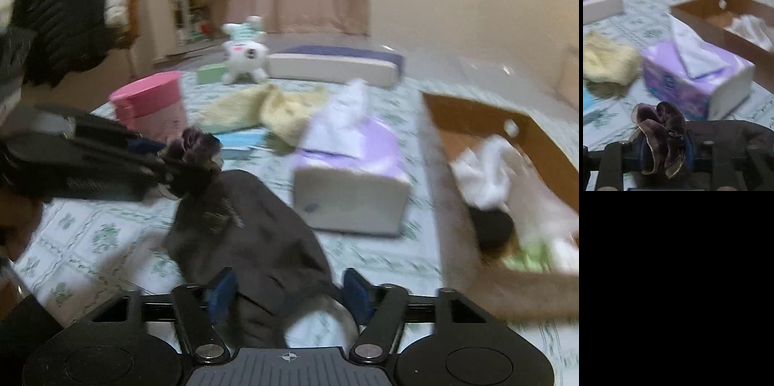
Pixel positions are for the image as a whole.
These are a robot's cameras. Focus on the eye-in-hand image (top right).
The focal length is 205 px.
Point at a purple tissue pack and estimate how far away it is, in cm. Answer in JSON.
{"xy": [695, 80], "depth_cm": 22.8}
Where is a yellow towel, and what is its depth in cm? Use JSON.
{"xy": [602, 64], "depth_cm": 31.0}
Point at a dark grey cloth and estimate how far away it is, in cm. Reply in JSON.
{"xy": [662, 143], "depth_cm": 12.6}
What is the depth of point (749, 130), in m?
0.208
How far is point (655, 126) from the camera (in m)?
0.129
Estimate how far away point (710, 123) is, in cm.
22.7
